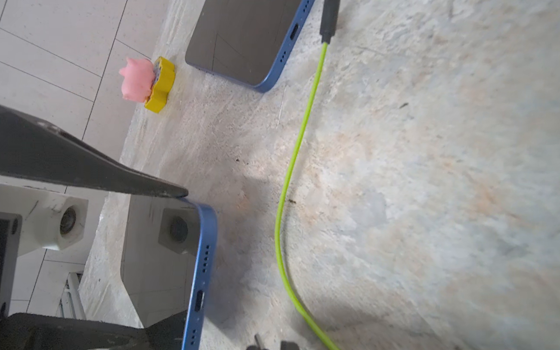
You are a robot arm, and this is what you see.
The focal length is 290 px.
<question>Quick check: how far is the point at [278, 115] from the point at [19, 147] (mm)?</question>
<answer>about 114 millimeters</answer>
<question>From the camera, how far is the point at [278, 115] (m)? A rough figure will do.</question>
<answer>about 0.17 meters</answer>
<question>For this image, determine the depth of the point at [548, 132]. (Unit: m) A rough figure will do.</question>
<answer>about 0.08 meters</answer>
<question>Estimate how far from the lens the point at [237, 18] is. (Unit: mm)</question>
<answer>about 218 millimeters</answer>
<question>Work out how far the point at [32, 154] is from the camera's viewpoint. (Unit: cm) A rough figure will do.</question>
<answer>about 10 centimeters</answer>
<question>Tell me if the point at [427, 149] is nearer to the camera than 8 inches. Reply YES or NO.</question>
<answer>YES</answer>
